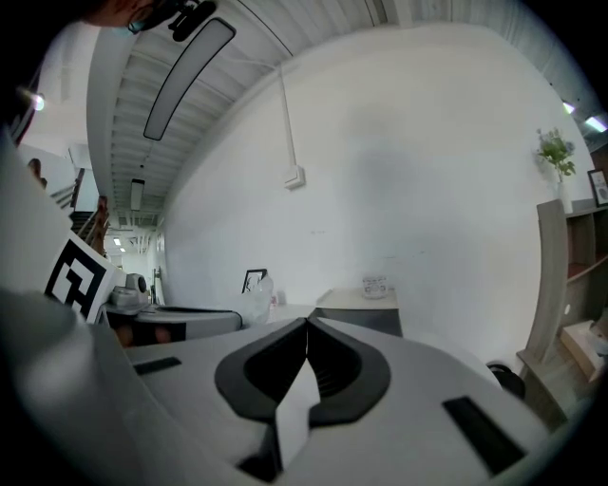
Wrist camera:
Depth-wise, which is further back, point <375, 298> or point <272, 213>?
Point <272, 213>, it's more distant.
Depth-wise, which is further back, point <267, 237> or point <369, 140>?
Point <267, 237>, it's more distant.
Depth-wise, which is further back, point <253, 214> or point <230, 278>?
Point <230, 278>, it's more distant.
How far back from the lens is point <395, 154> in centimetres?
About 41.3cm from the camera.
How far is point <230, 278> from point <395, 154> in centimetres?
Looks like 110.5cm.
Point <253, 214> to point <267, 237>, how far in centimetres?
My estimate is 17.2cm.
